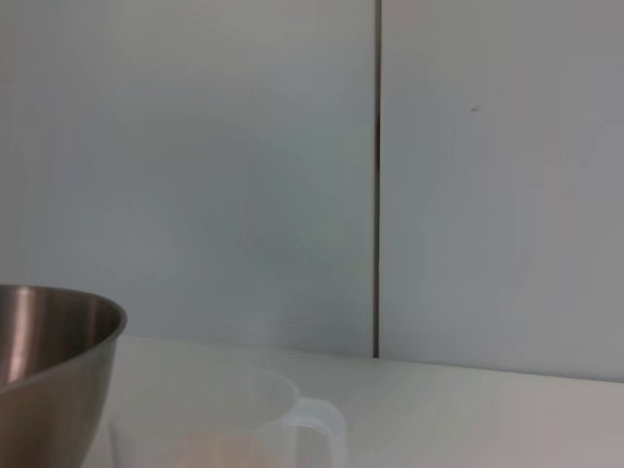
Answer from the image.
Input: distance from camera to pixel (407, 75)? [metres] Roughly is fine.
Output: 0.47 metres
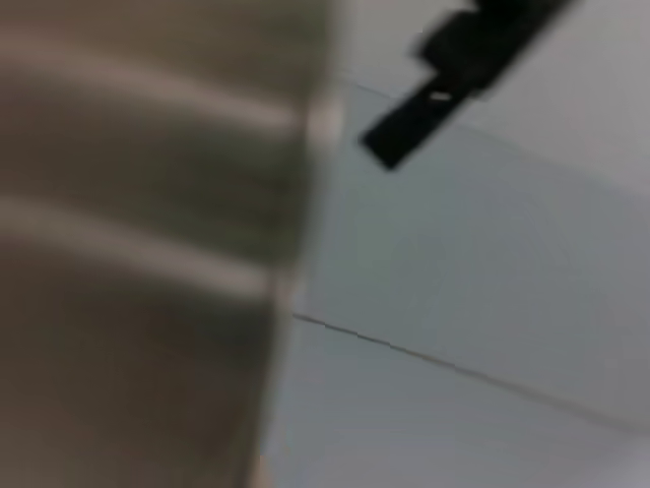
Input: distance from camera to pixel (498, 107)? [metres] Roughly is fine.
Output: 0.83 metres
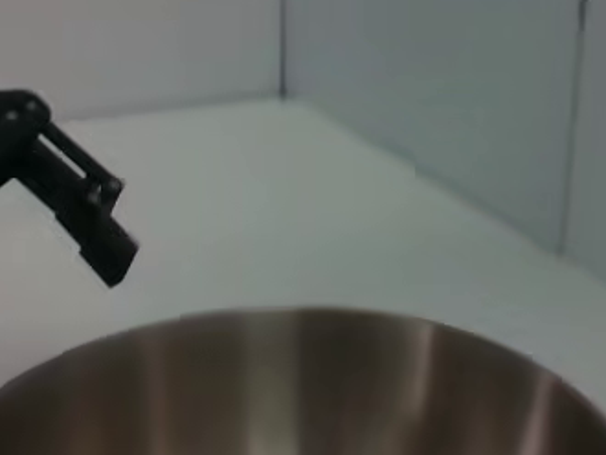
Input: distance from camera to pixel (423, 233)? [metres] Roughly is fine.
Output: 0.75 metres
